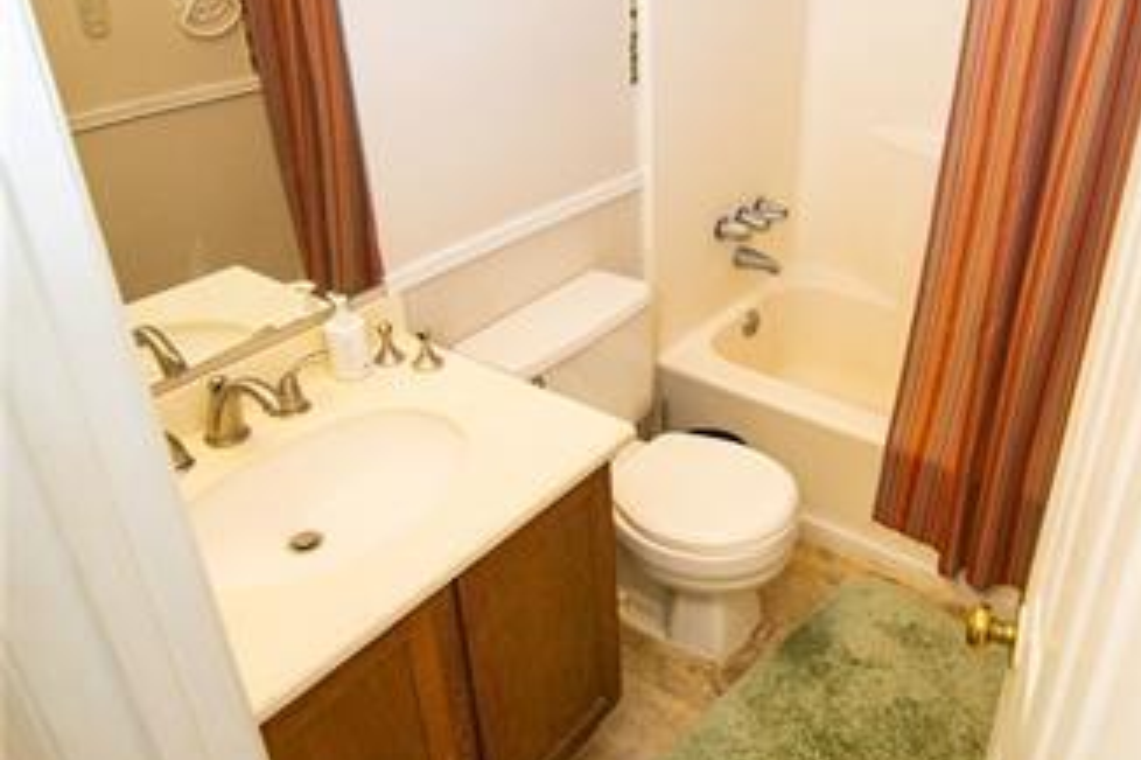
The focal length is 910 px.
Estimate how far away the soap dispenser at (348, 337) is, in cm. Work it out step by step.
Endpoints: (341, 298), (354, 377)
True span ≈ 14.4 cm
Apparent span = √((354 − 341)² + (377 − 298)²) = 80 px
Distance = focal length × true span ÷ apparent span = 910 × 14.4 ÷ 80 = 163.8 cm
